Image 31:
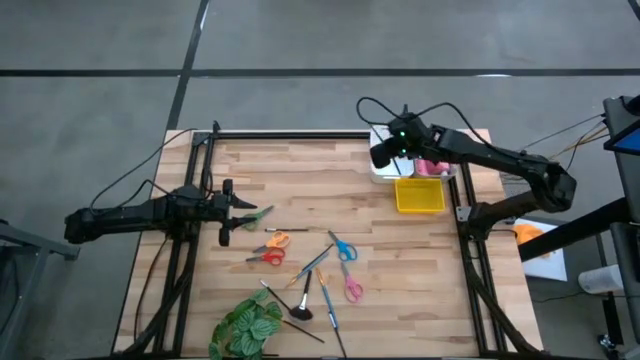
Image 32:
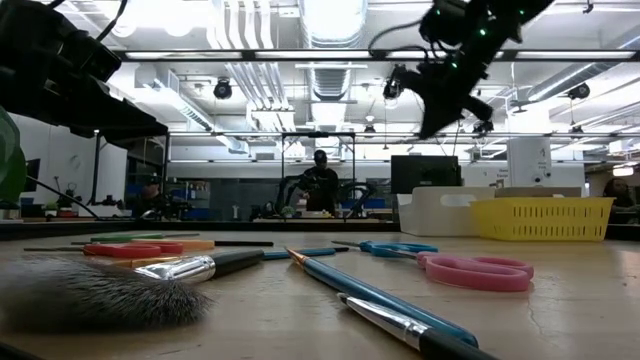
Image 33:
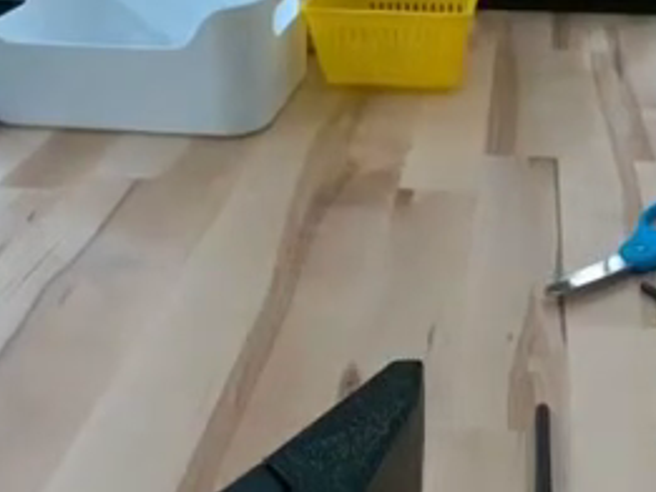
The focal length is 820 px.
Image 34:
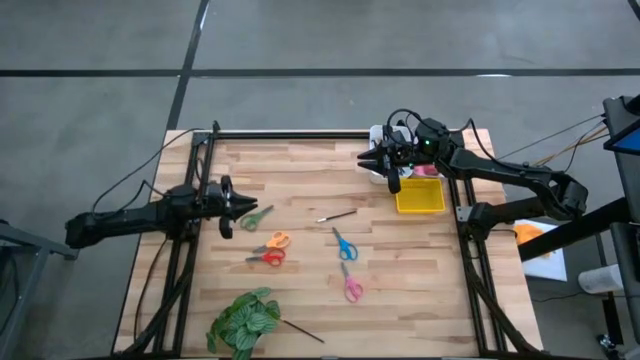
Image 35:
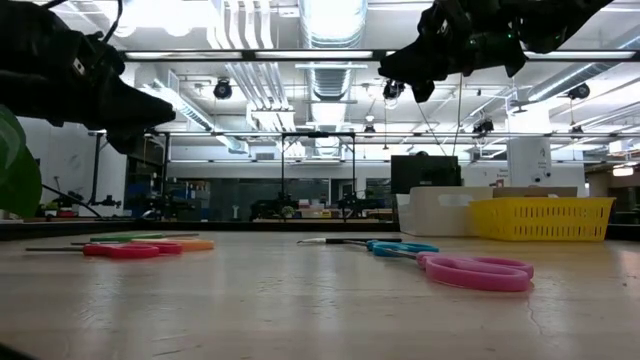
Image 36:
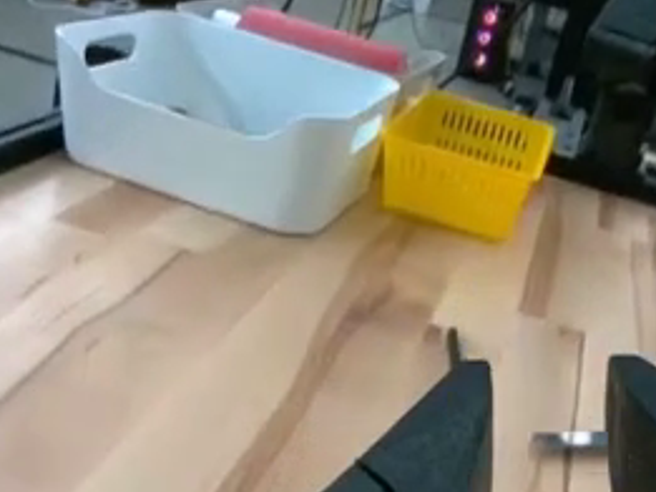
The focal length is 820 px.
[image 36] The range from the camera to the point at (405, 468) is 73 mm.
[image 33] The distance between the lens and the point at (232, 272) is 395 mm.
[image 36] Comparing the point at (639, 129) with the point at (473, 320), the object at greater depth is the point at (639, 129).
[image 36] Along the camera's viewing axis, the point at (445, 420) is 84 mm out.
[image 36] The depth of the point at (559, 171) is 728 mm.
